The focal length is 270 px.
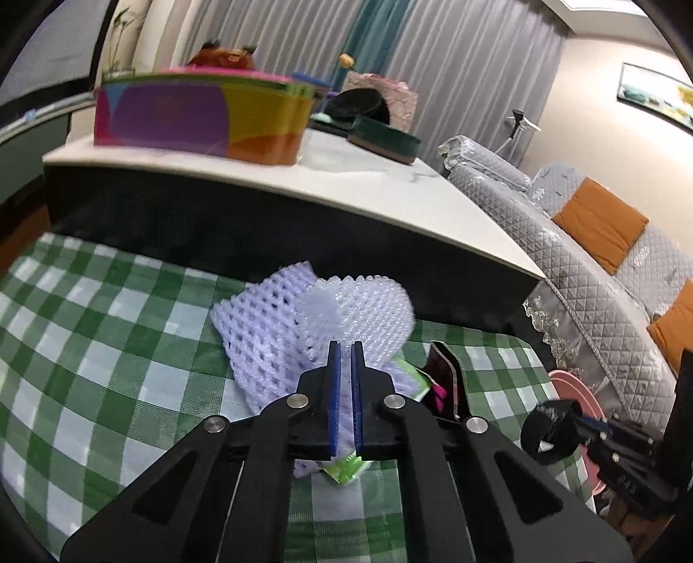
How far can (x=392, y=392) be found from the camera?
3.45 inches

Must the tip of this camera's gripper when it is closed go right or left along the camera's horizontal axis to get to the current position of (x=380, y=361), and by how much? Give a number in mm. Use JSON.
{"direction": "right", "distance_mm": 19}

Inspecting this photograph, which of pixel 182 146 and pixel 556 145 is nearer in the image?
pixel 182 146

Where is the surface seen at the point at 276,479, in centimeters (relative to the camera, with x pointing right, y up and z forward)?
(-1.6, -4.5, 4.7)

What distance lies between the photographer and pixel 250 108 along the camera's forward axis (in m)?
0.169

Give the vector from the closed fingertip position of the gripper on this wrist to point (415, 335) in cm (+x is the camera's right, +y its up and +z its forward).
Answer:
(6.8, -1.8, 12.5)

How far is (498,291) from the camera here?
0.836 feet

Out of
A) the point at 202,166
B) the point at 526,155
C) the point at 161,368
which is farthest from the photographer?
the point at 526,155

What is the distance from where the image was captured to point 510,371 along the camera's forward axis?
0.260 meters

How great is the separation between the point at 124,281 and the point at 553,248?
104.5 cm

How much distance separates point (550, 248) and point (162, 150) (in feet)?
3.333

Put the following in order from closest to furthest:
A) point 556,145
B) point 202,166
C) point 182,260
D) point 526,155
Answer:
point 202,166, point 182,260, point 556,145, point 526,155

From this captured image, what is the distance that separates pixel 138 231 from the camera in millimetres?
186

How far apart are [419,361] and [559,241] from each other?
830 millimetres

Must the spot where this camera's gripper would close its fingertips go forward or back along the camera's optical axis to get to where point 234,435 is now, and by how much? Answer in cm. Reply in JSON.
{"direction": "back", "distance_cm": 6.6}

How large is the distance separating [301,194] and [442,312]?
0.604 ft

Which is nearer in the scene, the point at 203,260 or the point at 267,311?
the point at 267,311

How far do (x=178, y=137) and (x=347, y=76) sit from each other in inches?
24.33

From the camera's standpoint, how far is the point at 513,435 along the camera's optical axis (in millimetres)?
187

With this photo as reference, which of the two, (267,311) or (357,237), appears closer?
(267,311)

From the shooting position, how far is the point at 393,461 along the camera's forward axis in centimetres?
15.1

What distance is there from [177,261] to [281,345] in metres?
0.135

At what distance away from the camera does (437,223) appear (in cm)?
23.1

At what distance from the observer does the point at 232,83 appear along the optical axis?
15.2 centimetres

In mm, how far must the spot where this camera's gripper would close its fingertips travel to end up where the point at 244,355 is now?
74

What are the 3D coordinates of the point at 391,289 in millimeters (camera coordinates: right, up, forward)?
(30, -4, 175)

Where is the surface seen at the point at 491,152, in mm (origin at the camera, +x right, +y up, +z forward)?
(962, 866, 1437)
